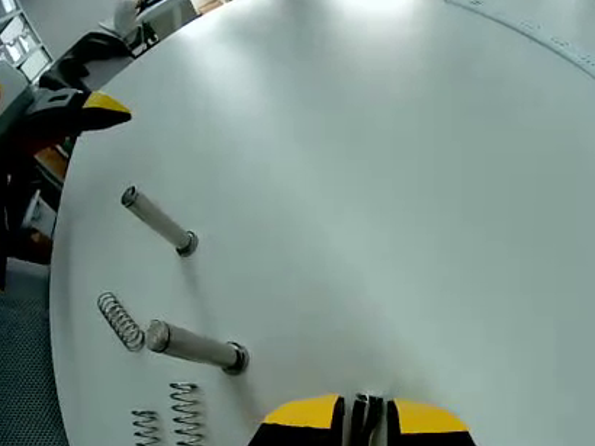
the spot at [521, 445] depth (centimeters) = 7.9
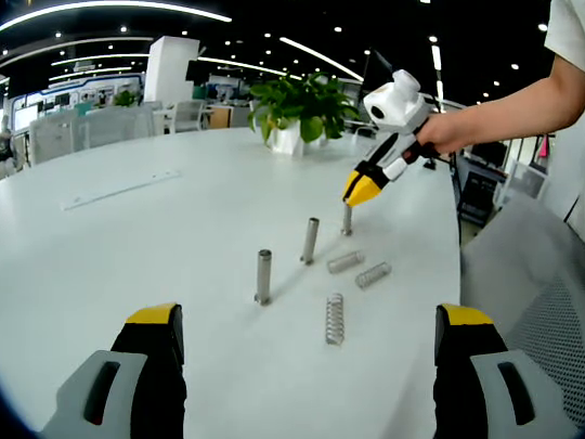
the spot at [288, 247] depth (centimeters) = 30.0
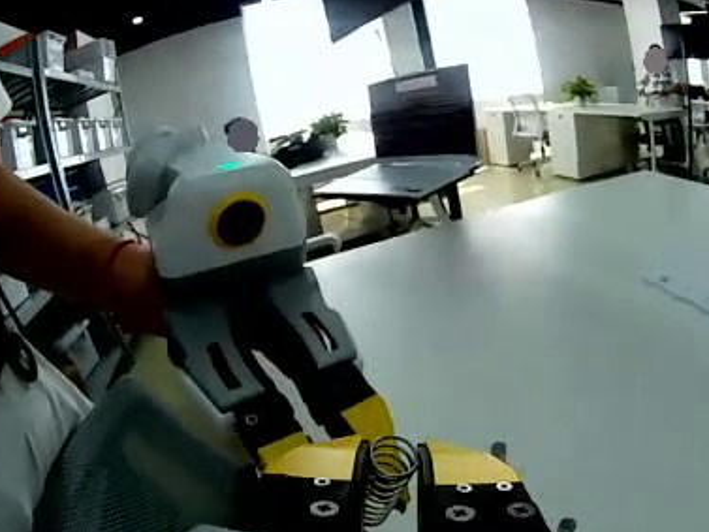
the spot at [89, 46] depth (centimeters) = 201.3
